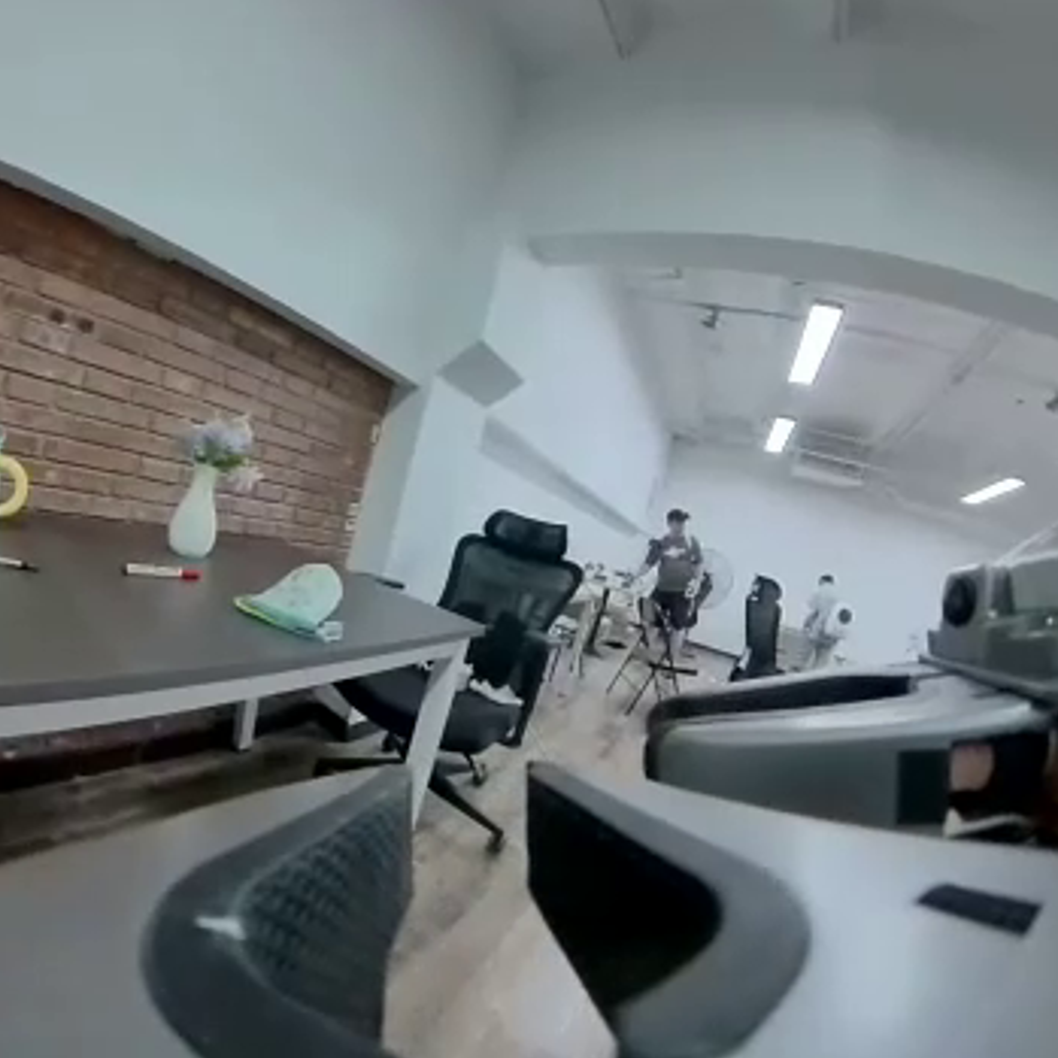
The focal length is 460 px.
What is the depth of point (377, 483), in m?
1.713
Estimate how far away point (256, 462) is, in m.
1.312
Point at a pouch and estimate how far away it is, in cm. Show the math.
Position in the image: (295, 592)
Edges: (234, 601), (341, 601)
Apparent span = 341 − 234 = 107 px
Real span ≈ 17.6 cm
Depth = focal length × real span ÷ apparent span = 460 × 17.6 ÷ 107 = 75.7 cm
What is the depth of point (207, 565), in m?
0.882
